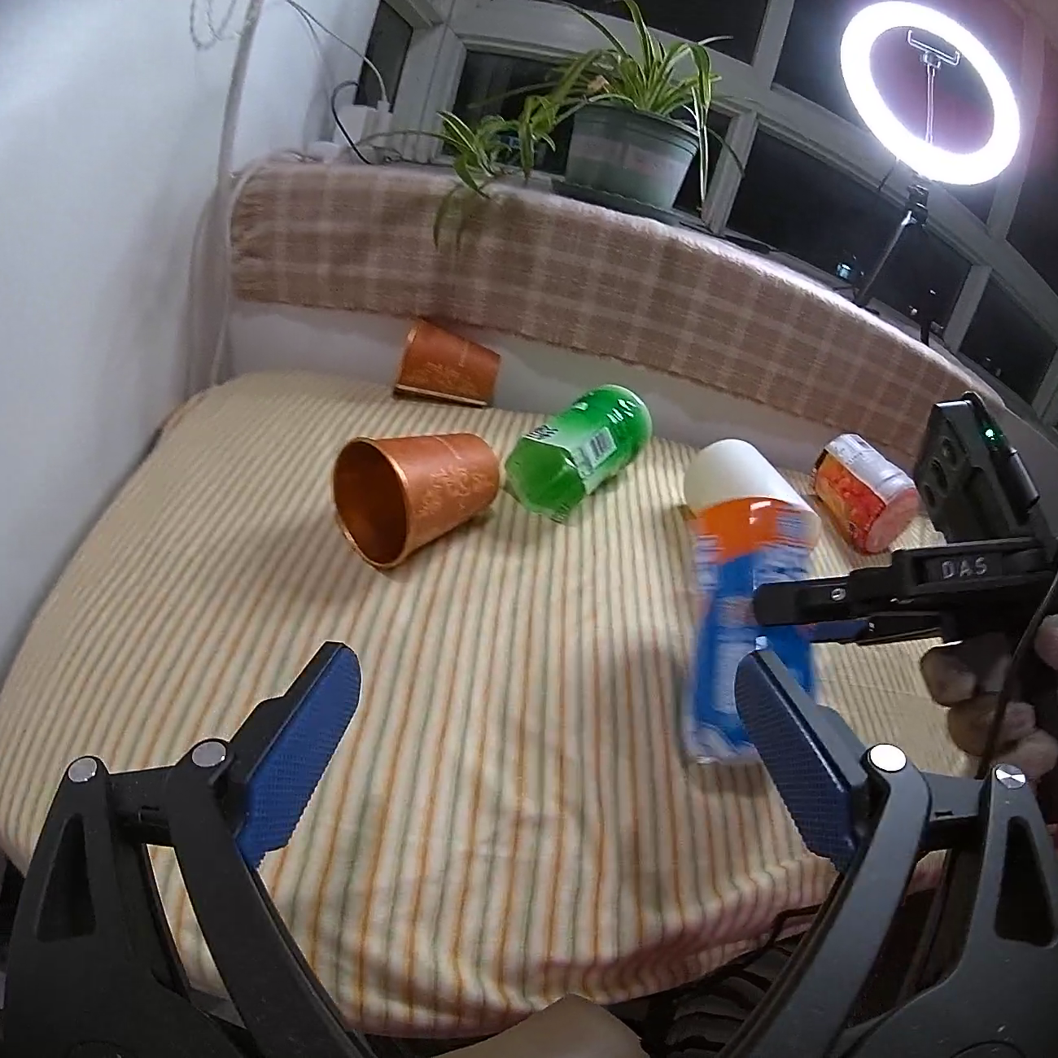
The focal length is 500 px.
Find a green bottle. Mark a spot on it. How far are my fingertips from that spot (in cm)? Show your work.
Where the fingertips would meet: at (540, 646), depth ≈ 13.1 cm
Green bottle: at (556, 465), depth ≈ 31.8 cm
Forward = object depth − fingertip depth = 31.8 − 13.1 = 18.7 cm
Right of the fingertips ≈ 1.0 cm
Down from the fingertips ≈ -6.7 cm
Total distance = √(forward² + right² + down²) = √(18.7² + 1.0² + (-6.7)²) = 19.9 cm
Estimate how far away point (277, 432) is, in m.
0.347
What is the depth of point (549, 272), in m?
0.394
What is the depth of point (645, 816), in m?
0.193
